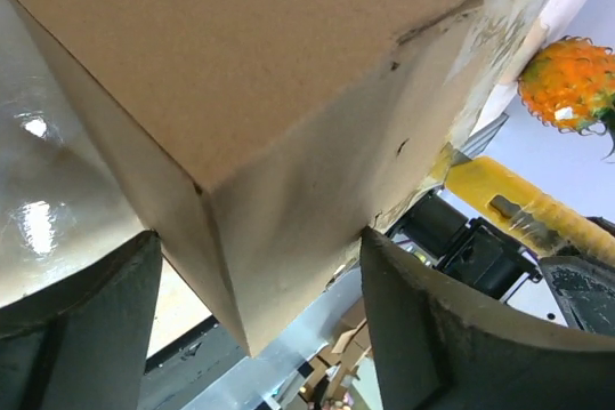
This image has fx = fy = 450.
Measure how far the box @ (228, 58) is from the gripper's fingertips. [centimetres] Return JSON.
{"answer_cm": 9.3}

